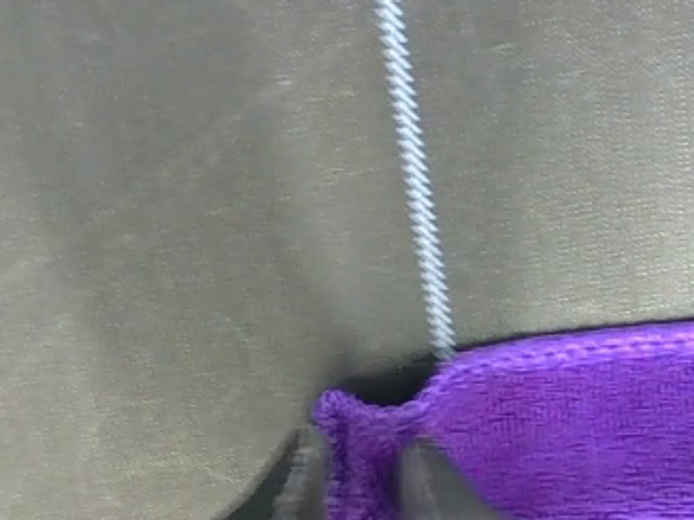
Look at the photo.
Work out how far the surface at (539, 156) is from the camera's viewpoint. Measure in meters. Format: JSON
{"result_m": 0.139}
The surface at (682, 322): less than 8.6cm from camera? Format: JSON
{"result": false}
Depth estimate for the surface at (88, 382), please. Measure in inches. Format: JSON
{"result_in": 5.8}
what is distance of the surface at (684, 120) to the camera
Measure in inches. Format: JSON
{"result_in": 5.4}
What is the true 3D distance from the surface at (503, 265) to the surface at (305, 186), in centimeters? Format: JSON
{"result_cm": 3.6}
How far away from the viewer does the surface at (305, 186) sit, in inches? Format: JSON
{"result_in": 5.6}
